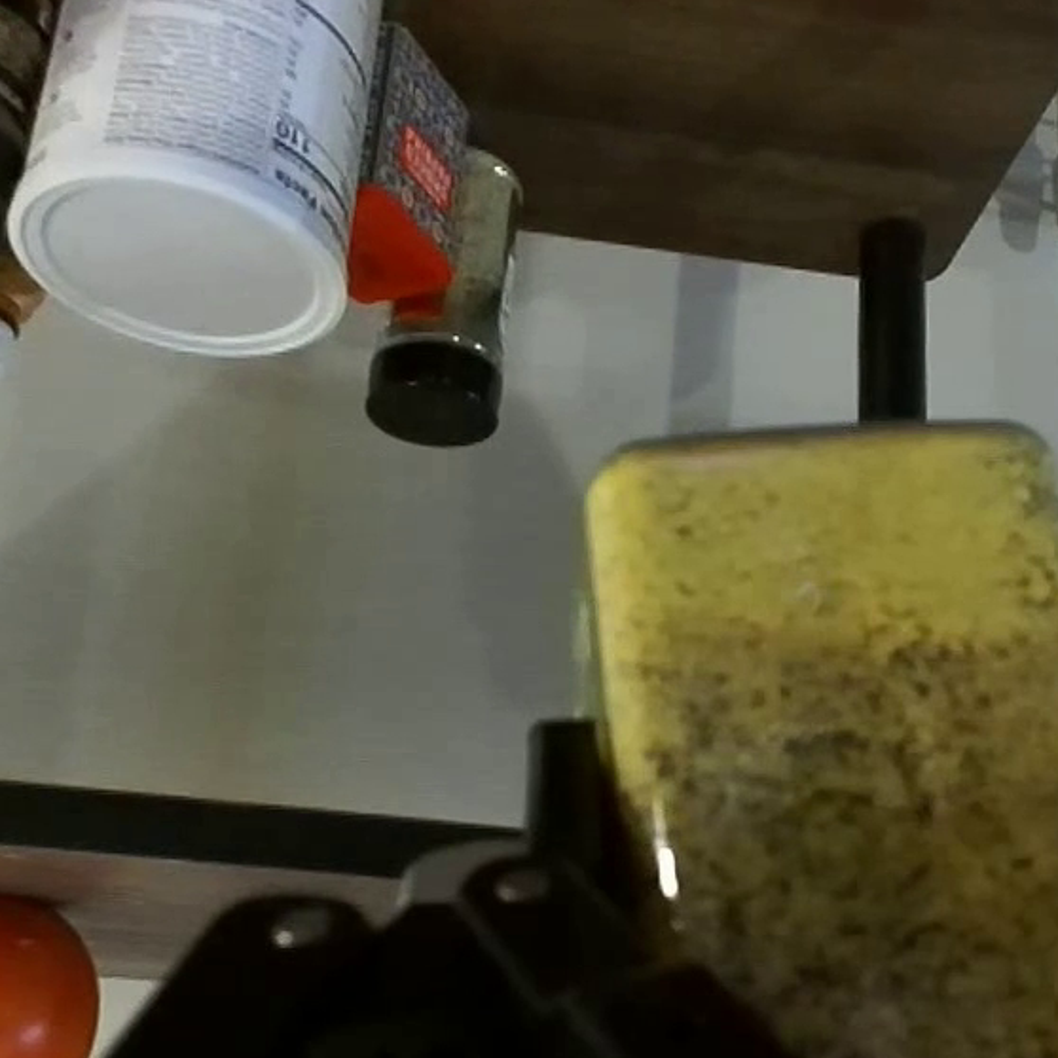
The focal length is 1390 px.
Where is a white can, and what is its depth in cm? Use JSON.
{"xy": [182, 209], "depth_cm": 41.3}
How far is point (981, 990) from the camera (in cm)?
13.1
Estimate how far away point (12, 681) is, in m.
0.666
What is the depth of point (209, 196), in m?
0.406
